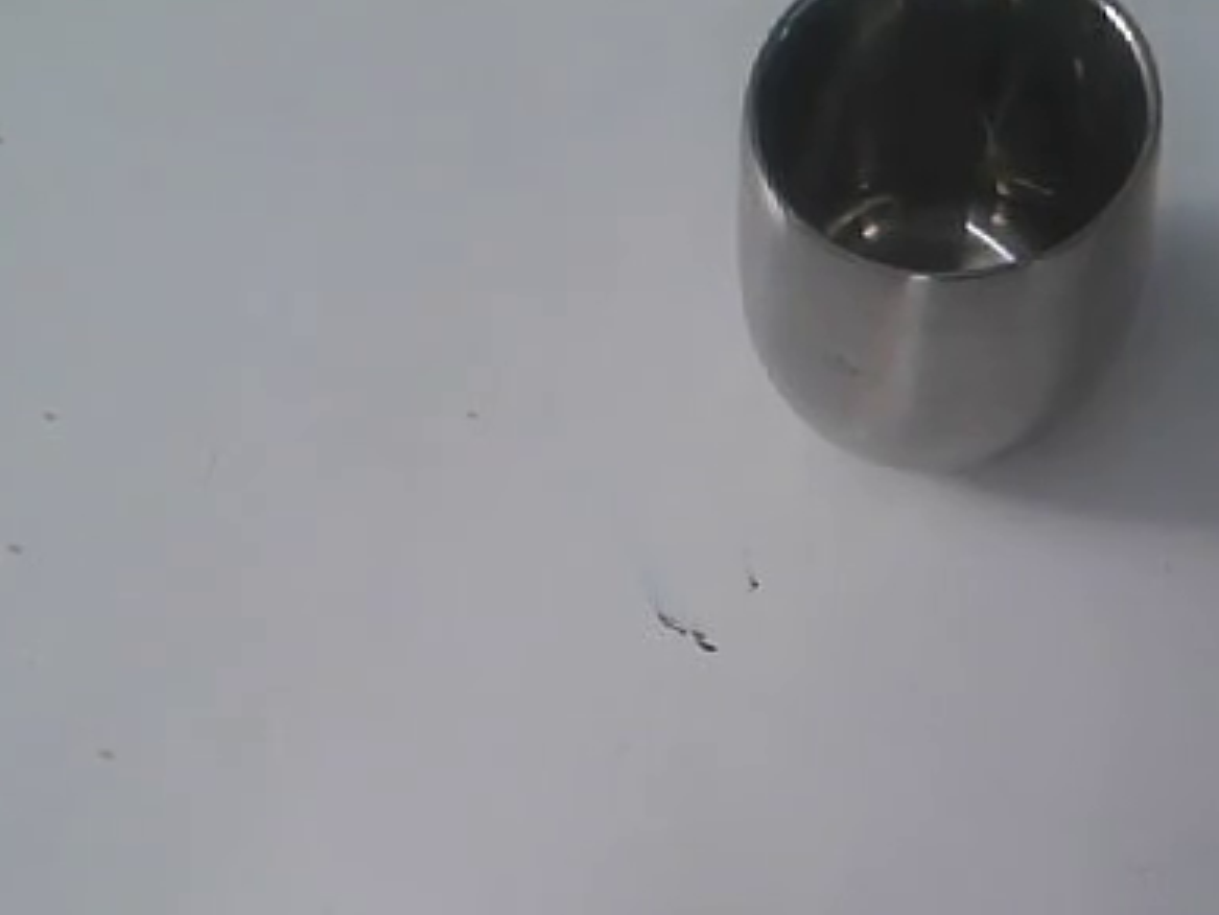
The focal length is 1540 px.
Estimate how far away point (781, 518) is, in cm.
31.7
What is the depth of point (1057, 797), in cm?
28.9
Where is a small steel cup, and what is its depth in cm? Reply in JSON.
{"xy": [951, 120], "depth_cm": 29.8}
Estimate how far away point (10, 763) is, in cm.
31.0
